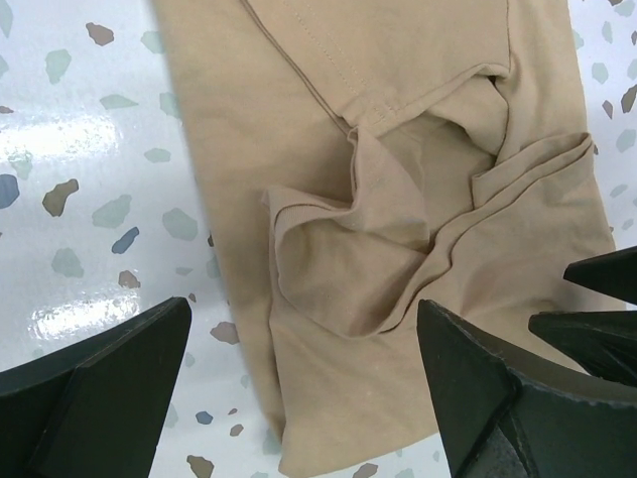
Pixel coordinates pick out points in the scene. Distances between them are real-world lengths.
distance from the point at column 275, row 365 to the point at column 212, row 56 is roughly 16.1 cm
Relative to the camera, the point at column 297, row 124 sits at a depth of 19.6 cm.
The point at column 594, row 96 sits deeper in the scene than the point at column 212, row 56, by 7.2 cm.
